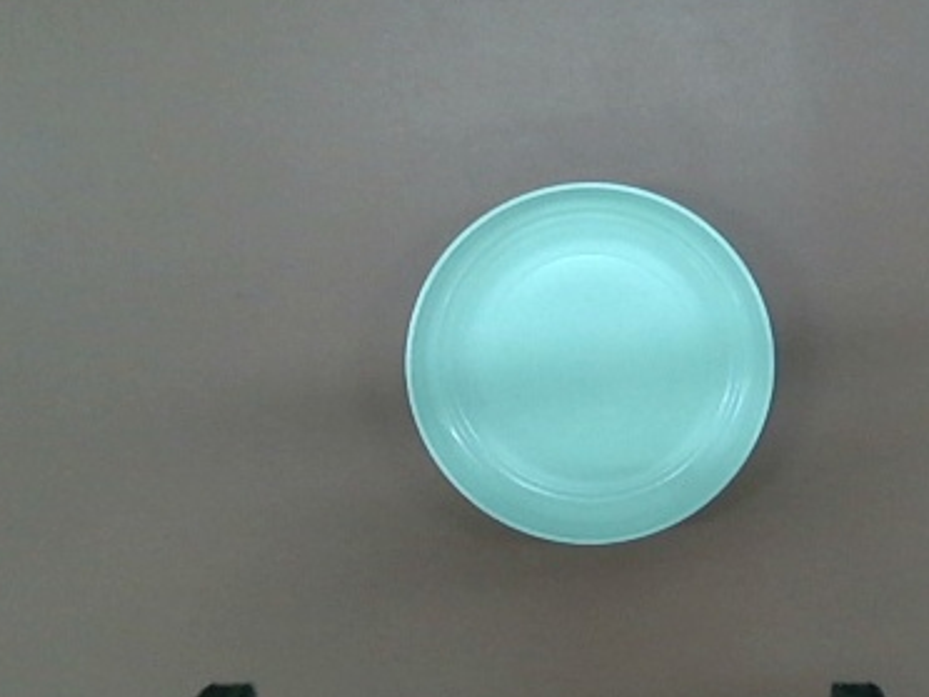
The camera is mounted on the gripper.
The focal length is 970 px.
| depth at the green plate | 544 millimetres |
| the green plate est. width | 198 millimetres |
